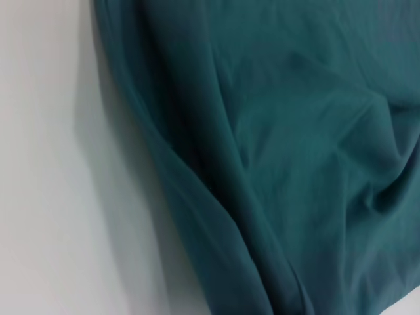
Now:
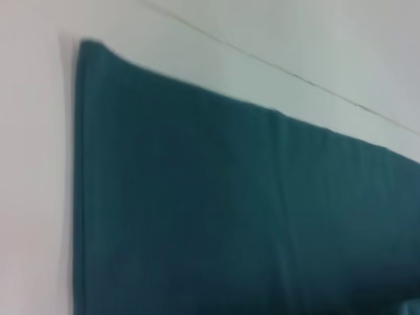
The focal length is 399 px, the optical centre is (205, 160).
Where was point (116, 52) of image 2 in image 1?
out of view
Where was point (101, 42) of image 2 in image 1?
out of view
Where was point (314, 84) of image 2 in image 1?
out of view
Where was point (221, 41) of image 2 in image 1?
out of view
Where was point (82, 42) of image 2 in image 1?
out of view
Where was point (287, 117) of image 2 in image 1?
out of view
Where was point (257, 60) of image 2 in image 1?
out of view
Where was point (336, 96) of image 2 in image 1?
out of view
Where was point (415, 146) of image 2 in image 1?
out of view
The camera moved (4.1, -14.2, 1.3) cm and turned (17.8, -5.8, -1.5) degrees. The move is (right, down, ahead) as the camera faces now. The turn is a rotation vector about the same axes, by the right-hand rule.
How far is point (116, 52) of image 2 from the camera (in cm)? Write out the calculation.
Same point in image 1: out of view, so can't triangulate
Depth by eye ≈ 28.7 cm
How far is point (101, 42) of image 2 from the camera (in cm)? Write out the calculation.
Same point in image 1: out of view, so can't triangulate
Depth by eye ≈ 28.1 cm
